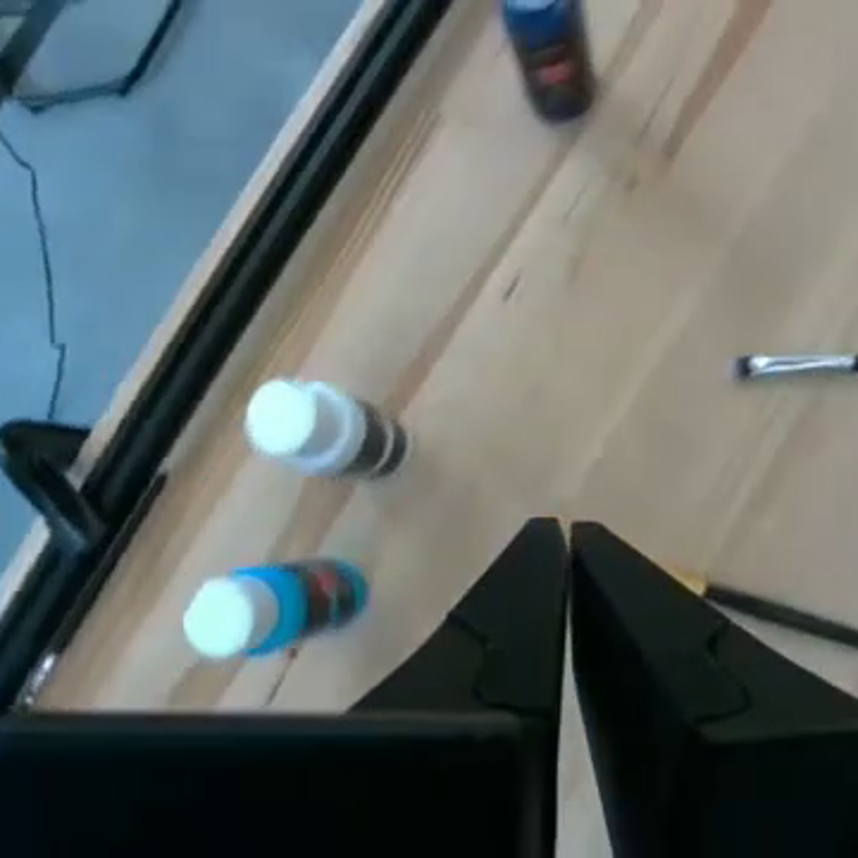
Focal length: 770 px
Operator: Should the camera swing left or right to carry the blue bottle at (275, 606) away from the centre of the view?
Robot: right
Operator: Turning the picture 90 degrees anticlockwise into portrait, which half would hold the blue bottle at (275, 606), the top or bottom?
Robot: bottom
